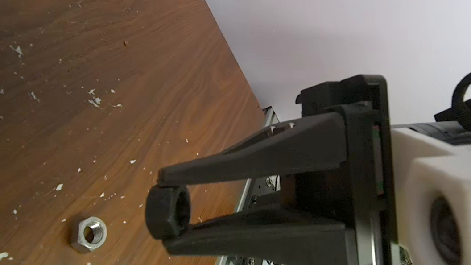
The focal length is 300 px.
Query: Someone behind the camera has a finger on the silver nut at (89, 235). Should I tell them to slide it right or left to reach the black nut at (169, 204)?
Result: right
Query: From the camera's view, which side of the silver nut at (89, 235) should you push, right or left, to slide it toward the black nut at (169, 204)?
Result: left
